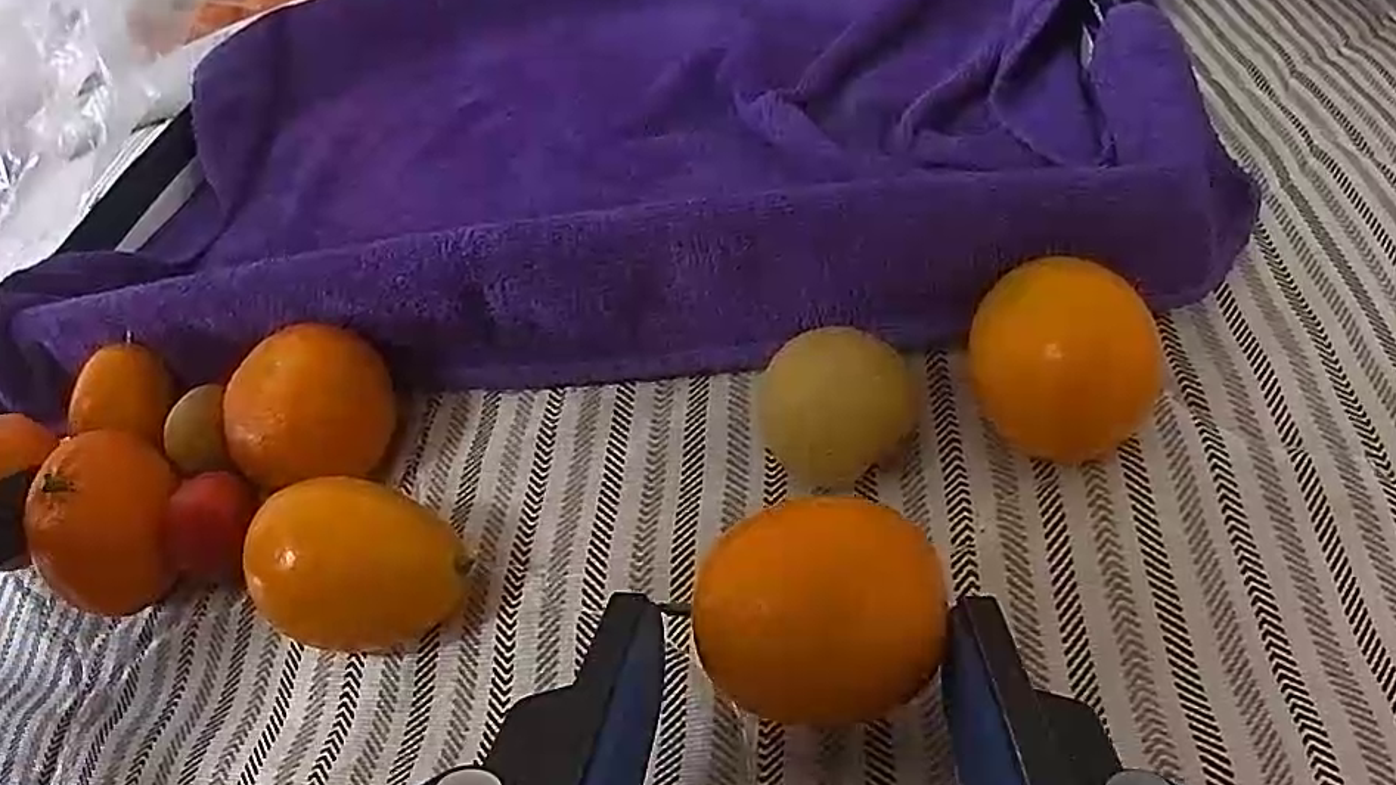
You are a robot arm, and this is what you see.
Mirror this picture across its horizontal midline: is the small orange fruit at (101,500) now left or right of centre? left
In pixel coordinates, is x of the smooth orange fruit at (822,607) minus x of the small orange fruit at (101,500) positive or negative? positive
